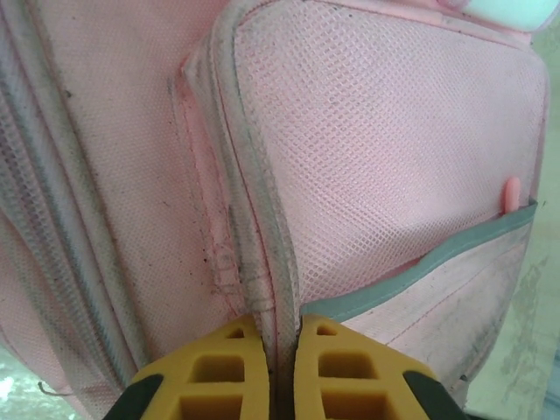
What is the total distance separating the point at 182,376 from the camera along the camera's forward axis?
0.206 feet

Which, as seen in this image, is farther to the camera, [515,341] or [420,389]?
[515,341]

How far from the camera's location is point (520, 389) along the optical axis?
0.472 meters

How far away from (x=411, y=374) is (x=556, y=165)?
1.708ft

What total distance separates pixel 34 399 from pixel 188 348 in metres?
0.110

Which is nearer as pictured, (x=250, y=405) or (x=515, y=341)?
(x=250, y=405)

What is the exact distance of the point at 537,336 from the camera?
490 mm

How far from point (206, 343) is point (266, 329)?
0.014 meters

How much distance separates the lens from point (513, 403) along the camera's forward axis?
1.516ft

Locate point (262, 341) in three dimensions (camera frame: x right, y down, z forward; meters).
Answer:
(-0.003, 0.030, 0.075)

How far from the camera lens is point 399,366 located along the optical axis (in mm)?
64

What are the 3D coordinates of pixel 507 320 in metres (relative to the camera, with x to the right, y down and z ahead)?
(0.283, 0.138, 0.414)

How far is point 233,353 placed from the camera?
0.072 metres

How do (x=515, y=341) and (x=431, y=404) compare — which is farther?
(x=515, y=341)

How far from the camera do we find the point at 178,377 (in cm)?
6.2

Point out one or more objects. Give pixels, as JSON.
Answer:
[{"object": "pink mesh pocket", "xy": [385, 157]}, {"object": "student bag", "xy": [104, 175]}]

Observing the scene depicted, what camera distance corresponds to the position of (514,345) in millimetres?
439
